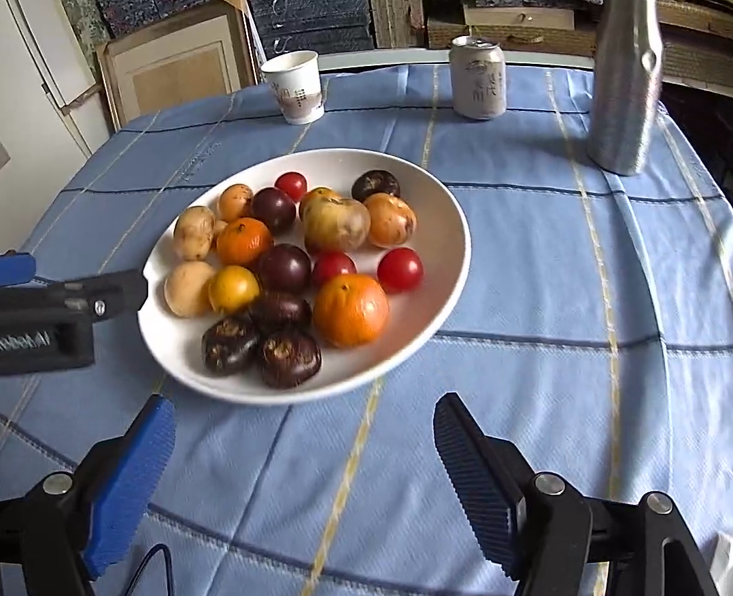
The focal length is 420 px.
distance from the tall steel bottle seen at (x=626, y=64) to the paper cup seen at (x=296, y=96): 0.377 m.
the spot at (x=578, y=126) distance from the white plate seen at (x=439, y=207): 0.254 m.
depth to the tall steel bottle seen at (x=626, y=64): 0.279 m.
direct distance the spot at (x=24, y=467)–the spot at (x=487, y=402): 0.363 m.
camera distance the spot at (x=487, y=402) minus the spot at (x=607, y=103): -0.079 m.
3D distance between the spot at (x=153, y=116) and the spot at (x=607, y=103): 0.692 m.
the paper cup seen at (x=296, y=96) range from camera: 0.469 m.
